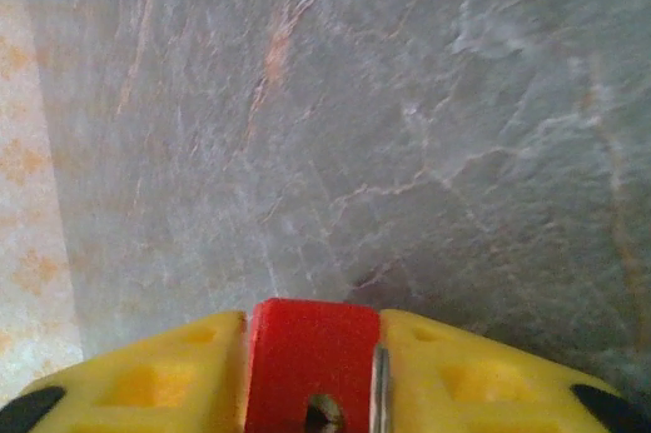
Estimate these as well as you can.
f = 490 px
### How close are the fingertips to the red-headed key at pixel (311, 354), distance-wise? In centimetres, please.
1.4 cm

